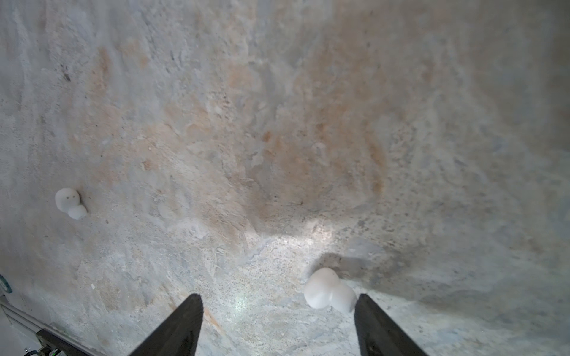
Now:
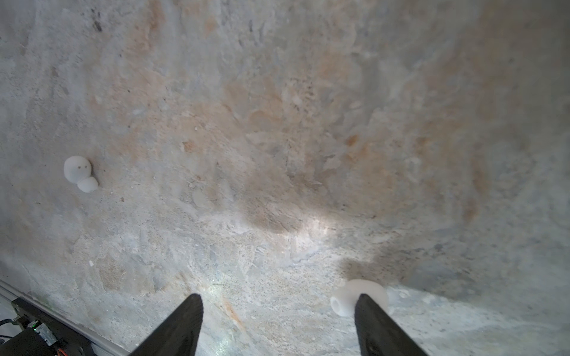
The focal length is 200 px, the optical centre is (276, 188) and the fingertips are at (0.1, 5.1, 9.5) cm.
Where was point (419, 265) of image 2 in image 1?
[350, 244]
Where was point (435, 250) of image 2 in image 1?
[359, 227]
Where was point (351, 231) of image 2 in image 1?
[287, 220]
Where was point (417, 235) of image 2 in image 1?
[341, 215]
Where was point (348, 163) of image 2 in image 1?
[269, 157]
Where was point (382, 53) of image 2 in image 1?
[271, 58]
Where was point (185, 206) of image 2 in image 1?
[154, 219]
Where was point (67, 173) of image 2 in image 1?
[58, 204]
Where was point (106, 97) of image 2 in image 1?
[81, 134]
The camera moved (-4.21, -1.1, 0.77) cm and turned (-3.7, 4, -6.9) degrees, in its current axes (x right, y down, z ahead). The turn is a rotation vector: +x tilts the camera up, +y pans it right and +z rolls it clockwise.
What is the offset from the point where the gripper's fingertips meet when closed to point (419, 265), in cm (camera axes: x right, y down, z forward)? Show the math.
Same point in image 1: (350, 244)
Lens distortion: small
Without the rotation = (350, 244) rotated by (3.7, -4, 6.9) degrees = (327, 237)
Parallax in x = 327 − 419 = -92 px
Pixels from centre = 327 − 276 = 51 px
Depth = (focal length × move right − pixels from centre × move ahead) ÷ parallax = (200 × (-4.21) − 51 × 0.77) ÷ (-92) = (-842 − 39.27) ÷ (-92) = -881.27 ÷ (-92) = 9.6 cm
Right of the camera ≈ 6.9 cm
Down from the camera ≈ 3.5 cm
Offset = (right, down, depth) − fingertips = (6.9, 3.5, 9.6) − (0.1, 5.1, 9.5) = (6.8, -1.6, 0.1) cm
Between the fingers? no
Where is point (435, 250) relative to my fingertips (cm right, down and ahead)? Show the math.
Same point in image 1: (359, 227)
Lens distortion: small
Without the rotation = (359, 227) rotated by (3.7, -4, 6.9) degrees = (338, 221)
Parallax in x = 338 − 435 = -97 px
Pixels from centre = 338 − 276 = 62 px
Depth = (focal length × move right − pixels from centre × move ahead) ÷ parallax = (200 × (-4.21) − 62 × 0.77) ÷ (-97) = (-842 − 47.74) ÷ (-97) = -889.74 ÷ (-97) = 9.2 cm
Right of the camera ≈ 7.4 cm
Down from the camera ≈ 2.7 cm
Offset = (right, down, depth) − fingertips = (7.4, 2.7, 9.2) − (0.1, 5.1, 9.5) = (7.3, -2.4, -0.3) cm
Between the fingers? no
